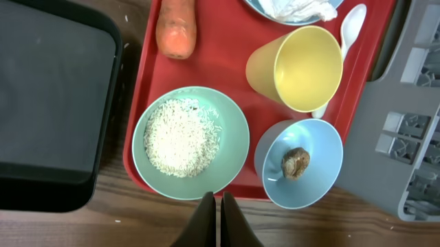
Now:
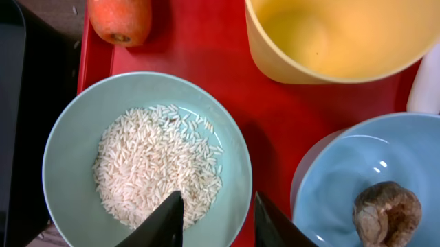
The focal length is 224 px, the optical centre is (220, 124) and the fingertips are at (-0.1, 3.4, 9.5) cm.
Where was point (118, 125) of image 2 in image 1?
[161, 109]
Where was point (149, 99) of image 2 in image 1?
[183, 95]
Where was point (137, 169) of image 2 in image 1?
[175, 139]
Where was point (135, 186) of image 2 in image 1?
[173, 149]
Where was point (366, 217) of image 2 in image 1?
[289, 163]
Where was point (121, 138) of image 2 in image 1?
[163, 119]
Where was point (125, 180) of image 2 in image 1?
[167, 145]
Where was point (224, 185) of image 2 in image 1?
[220, 148]
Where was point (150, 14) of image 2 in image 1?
[195, 42]
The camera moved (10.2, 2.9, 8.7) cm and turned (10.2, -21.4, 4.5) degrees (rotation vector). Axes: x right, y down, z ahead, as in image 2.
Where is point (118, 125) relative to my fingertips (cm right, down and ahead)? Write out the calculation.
Same point in image 1: (161, 109)
Lens distortion: small
Without the rotation = (161, 109) rotated by (-10.2, 21.4, -4.5) degrees = (247, 151)
Shift in x = 247 − 118 = 129 px
Pixels from centre = 247 − 220 = 27 px
Depth = (focal length × move right − pixels from centre × move ahead) / shift = (224 × 10.2 − 27 × 8.7) / 129 = (2284.8 − 234.9) / 129 = 2049.9 / 129 = 15.9 cm
Right of the camera = (x − centre x) × depth / focal length = (118 − 220) × 15.9 / 224 = -7.2 cm
Down from the camera = (y − centre y) × depth / focal length = (125 − 124) × 15.9 / 224 = 0.1 cm
From the fingertips = (right, down, depth) − fingertips = (-7.2, 0.1, 15.9) − (-0.1, 3.4, 9.5) = (-7.1, -3.3, 6.4) cm
Between the fingers? no
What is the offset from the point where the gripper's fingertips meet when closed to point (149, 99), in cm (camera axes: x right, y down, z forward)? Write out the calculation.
Same point in image 1: (183, 95)
Lens distortion: small
Without the rotation = (183, 95) rotated by (-10.2, 21.4, -4.5) degrees = (267, 135)
Shift in x = 267 − 149 = 118 px
Pixels from centre = 267 − 220 = 47 px
Depth = (focal length × move right − pixels from centre × move ahead) / shift = (224 × 10.2 − 47 × 8.7) / 118 = (2284.8 − 408.9) / 118 = 1875.9 / 118 = 15.9 cm
Right of the camera = (x − centre x) × depth / focal length = (149 − 220) × 15.9 / 224 = -5.0 cm
Down from the camera = (y − centre y) × depth / focal length = (99 − 124) × 15.9 / 224 = -1.8 cm
From the fingertips = (right, down, depth) − fingertips = (-5.0, -1.8, 15.9) − (-0.1, 3.4, 9.5) = (-4.9, -5.2, 6.4) cm
Between the fingers? no
